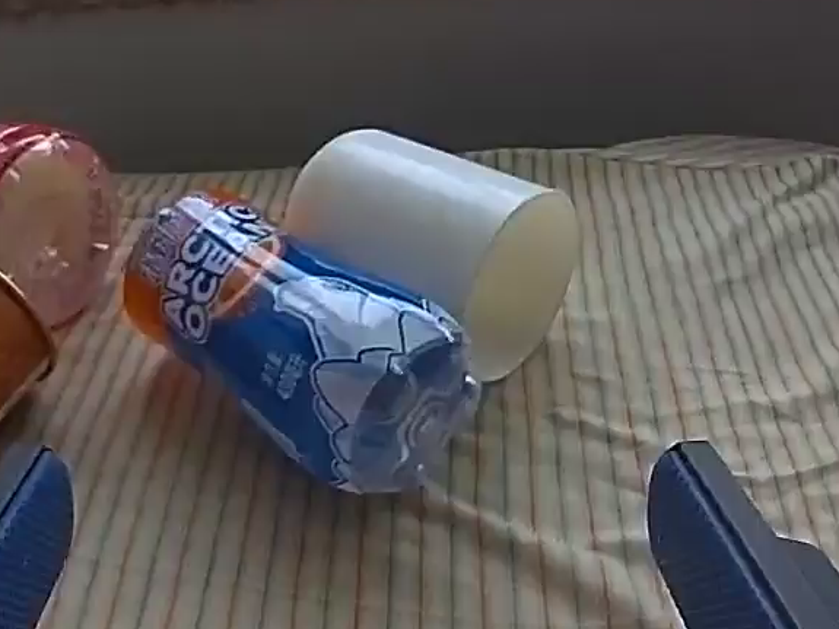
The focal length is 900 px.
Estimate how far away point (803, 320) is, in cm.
33.5
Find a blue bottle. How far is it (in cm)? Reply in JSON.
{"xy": [305, 345], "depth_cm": 26.0}
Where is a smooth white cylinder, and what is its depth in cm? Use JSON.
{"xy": [438, 228], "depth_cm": 29.6}
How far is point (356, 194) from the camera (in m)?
0.320
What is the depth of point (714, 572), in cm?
8.9
